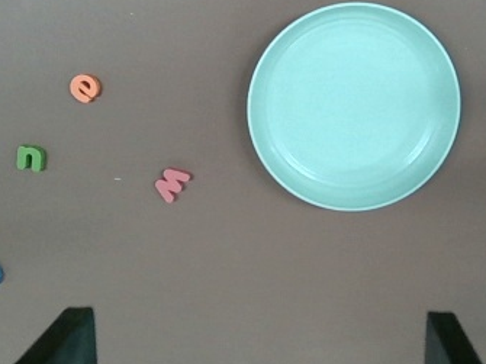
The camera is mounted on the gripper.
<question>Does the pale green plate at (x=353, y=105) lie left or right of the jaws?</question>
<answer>right</answer>
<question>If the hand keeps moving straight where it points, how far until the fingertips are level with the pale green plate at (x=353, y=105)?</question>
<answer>around 384 millimetres</answer>
